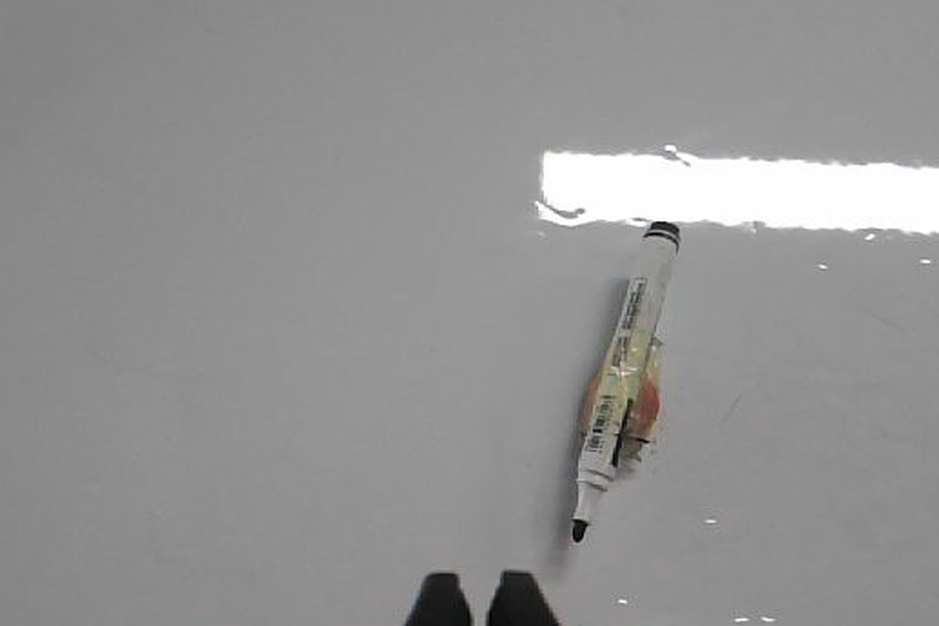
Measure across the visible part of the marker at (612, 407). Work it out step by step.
Actual size ≈ 13.5 cm
Opposite edges: (573, 537), (669, 223)
Size in the image = √((669 − 573)² + (537 − 223)²) = 328 px
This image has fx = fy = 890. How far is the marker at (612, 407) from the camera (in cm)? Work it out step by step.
Distance from the camera = focal length × actual size ÷ size in the image = 890 × 13.5 ÷ 328 = 36.6 cm
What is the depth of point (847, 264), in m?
0.399
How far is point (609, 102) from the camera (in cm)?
41.8
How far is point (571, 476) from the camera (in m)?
0.358
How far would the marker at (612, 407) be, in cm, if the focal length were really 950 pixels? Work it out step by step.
Distance from the camera = focal length × actual size ÷ size in the image = 950 × 13.5 ÷ 328 = 39.1 cm
